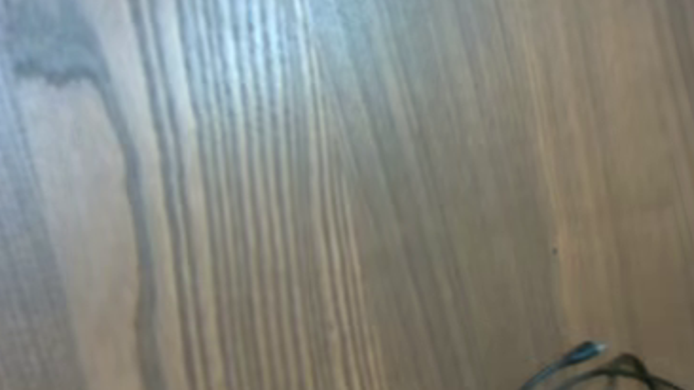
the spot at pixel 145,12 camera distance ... 34.6 cm
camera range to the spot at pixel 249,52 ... 35.4 cm
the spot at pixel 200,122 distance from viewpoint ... 34.6 cm
